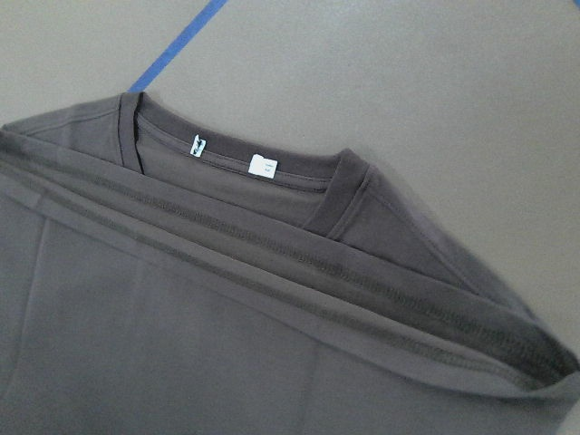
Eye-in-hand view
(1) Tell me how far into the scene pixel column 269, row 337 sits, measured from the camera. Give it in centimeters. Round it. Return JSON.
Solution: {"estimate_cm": 29}
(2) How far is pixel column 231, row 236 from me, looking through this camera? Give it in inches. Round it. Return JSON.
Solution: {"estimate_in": 12}
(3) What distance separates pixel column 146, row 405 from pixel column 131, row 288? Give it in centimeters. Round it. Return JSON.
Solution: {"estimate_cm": 9}
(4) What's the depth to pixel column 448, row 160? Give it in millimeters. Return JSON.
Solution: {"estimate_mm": 247}
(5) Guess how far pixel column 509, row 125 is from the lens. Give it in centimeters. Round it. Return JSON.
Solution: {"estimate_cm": 23}
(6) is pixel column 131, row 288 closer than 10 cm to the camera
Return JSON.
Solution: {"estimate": false}
